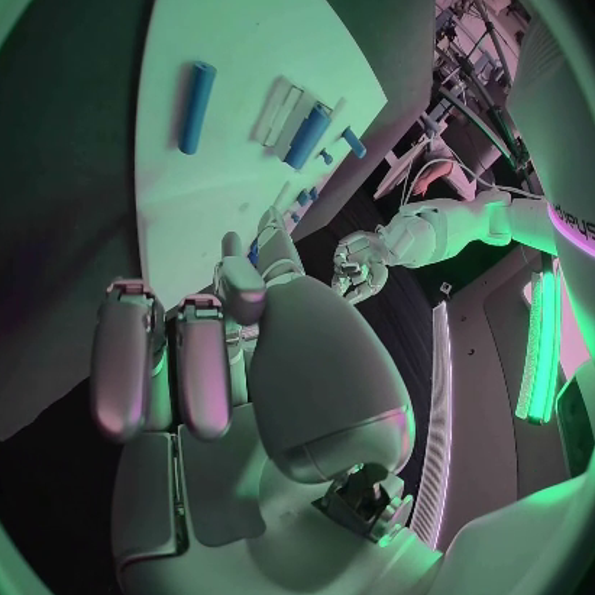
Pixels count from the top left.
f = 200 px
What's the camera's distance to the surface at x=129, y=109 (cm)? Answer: Roughly 6.3 centimetres.
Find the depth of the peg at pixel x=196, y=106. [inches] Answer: It's 3.3 inches away.
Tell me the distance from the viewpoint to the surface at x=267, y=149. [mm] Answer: I'd say 189 millimetres.
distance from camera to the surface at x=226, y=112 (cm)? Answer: Roughly 11.6 centimetres.
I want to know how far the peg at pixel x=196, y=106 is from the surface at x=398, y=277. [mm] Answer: Estimated: 2460 millimetres.
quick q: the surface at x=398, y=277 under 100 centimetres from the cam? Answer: nope
